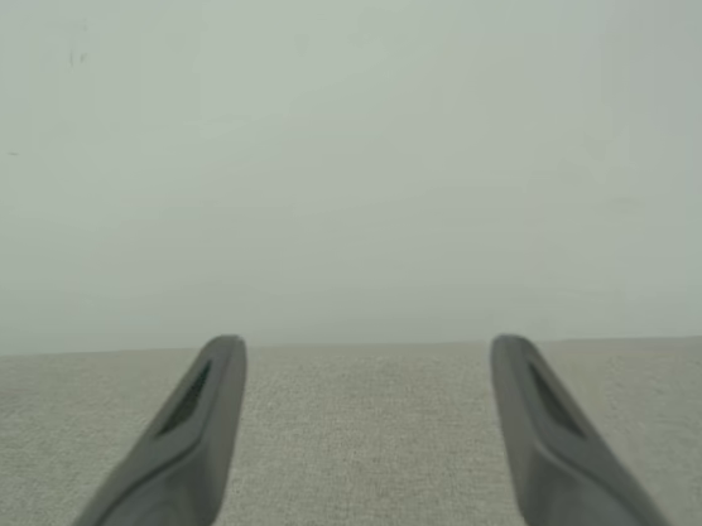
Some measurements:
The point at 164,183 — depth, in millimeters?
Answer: 686 mm
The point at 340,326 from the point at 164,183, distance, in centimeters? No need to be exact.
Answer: 25 cm
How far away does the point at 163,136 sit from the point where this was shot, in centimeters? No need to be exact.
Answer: 67 cm
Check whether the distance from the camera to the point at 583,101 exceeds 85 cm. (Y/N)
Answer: N
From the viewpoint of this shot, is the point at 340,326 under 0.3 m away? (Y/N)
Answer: N
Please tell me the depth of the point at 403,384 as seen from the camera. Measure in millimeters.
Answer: 428 mm
